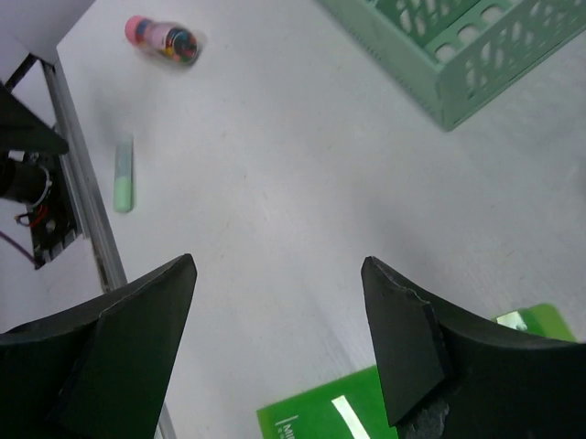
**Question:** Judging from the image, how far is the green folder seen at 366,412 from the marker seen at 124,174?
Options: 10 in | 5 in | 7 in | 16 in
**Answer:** 16 in

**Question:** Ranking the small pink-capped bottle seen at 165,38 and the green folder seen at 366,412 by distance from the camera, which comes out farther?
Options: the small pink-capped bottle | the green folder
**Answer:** the small pink-capped bottle

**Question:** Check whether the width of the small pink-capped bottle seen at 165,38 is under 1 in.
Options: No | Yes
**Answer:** No

